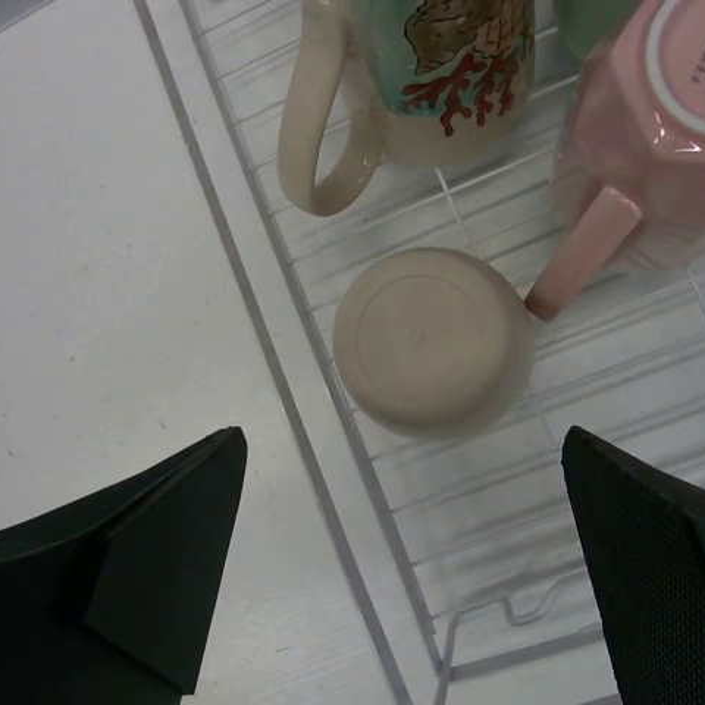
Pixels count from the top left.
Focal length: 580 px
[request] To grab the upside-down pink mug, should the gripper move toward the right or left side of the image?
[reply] right
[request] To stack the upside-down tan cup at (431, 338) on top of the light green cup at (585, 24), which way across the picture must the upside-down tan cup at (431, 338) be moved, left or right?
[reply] right
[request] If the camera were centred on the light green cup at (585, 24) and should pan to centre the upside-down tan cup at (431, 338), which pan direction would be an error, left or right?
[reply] right
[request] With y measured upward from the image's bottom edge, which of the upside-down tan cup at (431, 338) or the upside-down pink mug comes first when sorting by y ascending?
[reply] the upside-down tan cup
